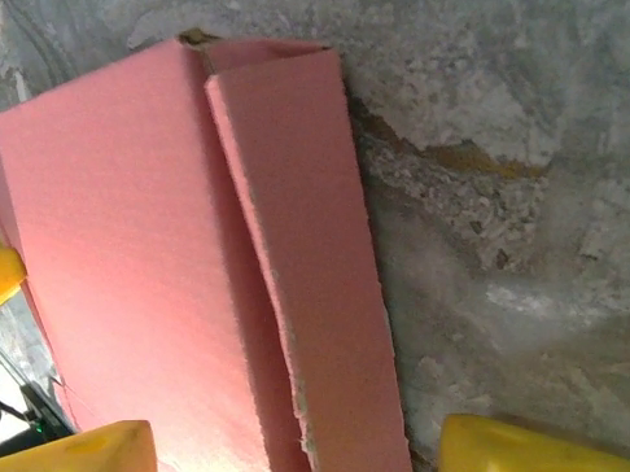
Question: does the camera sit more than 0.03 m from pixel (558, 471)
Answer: yes

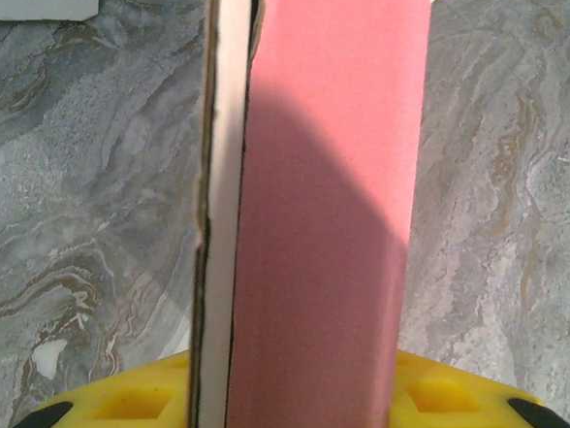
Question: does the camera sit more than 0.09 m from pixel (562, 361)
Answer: yes

